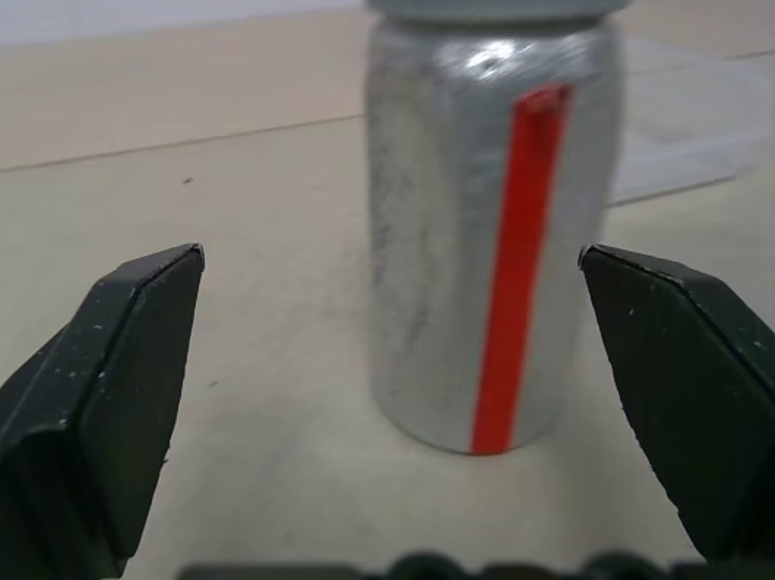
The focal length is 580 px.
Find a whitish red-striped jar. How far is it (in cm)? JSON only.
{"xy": [493, 105], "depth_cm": 9.6}
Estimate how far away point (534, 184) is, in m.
0.10
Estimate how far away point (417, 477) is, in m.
0.14
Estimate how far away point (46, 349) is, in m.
0.07
